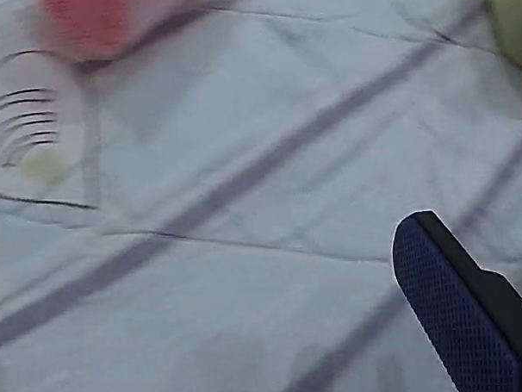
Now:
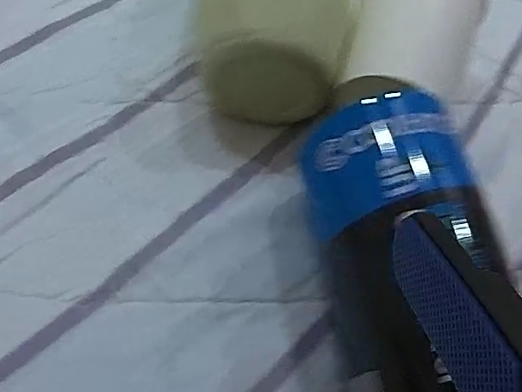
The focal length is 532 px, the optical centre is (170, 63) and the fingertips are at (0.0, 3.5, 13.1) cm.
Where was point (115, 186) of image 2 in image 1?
[432, 130]
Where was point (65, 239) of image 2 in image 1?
[392, 189]
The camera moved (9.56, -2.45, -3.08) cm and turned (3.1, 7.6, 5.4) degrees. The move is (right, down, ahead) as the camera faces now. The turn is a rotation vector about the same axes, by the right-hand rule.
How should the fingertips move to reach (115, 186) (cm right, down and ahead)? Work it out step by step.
In image 1: (432, 130)
Lens distortion: too large to triangulate
Estimated depth ≈ 21.5 cm
Right of the camera ≈ -2.3 cm
Down from the camera ≈ 5.1 cm
From the fingertips = (right, down, depth) - fingertips = (-2.3, 5.1, 21.5) - (0.0, 3.5, 13.1) = (-2.3, 1.6, 8.4) cm
If I closed now, would that point be between the fingertips? no
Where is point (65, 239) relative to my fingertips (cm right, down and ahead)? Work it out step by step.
In image 1: (392, 189)
Lens distortion: too large to triangulate
Estimated depth ≈ 19.6 cm
Right of the camera ≈ -4.1 cm
Down from the camera ≈ 6.8 cm
From the fingertips = (right, down, depth) - fingertips = (-4.1, 6.8, 19.6) - (0.0, 3.5, 13.1) = (-4.1, 3.3, 6.5) cm
If I closed now, would that point be between the fingertips? no
